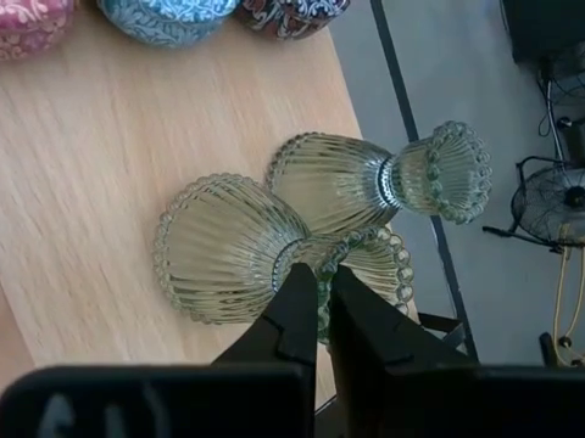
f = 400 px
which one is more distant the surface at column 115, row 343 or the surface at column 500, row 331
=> The surface at column 500, row 331.
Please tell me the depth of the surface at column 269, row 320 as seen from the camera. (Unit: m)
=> 0.07 m.
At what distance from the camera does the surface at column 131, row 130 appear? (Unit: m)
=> 0.17 m.
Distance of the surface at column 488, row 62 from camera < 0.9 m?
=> No.
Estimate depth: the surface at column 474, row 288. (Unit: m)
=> 1.97 m.
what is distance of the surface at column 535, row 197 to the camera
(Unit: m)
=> 2.07 m.
